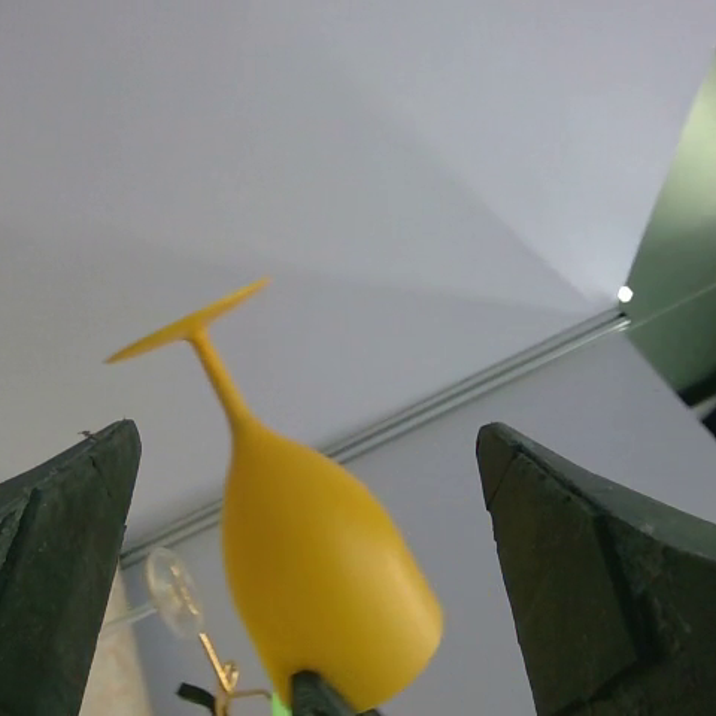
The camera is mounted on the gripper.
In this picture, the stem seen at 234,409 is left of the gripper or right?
Left.
